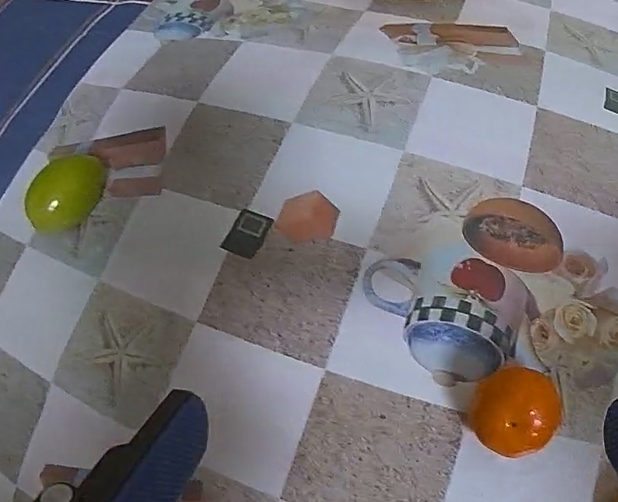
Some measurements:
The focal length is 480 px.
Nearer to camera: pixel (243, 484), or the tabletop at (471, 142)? Pixel (243, 484)
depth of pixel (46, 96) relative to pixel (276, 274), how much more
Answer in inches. Around 3.6 inches
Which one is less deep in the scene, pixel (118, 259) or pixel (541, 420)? Pixel (541, 420)
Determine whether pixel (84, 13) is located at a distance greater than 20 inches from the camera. No
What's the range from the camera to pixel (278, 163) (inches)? Around 10.3 inches
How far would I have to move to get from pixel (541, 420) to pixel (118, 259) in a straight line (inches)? Around 8.7 inches
